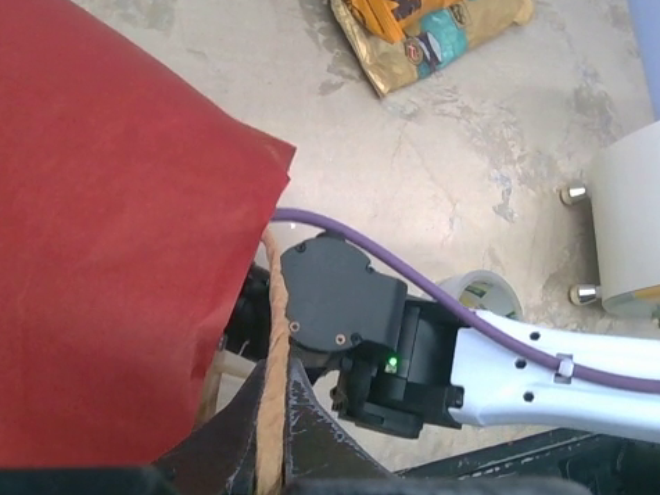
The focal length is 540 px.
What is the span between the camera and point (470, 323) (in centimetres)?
30.1

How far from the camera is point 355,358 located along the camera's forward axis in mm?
293

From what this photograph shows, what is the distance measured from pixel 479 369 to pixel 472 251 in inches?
11.96

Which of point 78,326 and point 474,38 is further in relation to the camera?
point 474,38

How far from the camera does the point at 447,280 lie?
20.82 inches

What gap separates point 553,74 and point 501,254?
28.5 cm

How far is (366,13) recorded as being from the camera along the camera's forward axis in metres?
0.529

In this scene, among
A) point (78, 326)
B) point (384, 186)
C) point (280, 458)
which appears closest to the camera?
point (280, 458)

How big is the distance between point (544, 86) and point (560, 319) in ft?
0.991

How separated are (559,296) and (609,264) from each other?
69 millimetres

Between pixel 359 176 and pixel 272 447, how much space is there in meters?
0.467

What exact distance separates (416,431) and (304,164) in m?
0.277

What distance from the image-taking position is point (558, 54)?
74.5cm

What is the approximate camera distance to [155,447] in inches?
5.49

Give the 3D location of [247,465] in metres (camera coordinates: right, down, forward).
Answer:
(-0.012, 0.031, 0.075)

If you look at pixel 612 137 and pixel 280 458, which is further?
pixel 612 137

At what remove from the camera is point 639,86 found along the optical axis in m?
0.828

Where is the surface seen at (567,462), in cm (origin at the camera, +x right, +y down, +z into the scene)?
(25.5, 23.1, 57.3)

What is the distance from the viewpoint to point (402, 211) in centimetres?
55.3

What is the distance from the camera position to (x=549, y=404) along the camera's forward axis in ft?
0.917

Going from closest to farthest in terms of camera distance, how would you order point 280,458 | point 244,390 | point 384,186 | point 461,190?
point 280,458 < point 244,390 < point 384,186 < point 461,190

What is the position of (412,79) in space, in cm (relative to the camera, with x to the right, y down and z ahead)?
(8.8, -17.9, 59.0)

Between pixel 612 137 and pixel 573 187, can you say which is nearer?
pixel 573 187
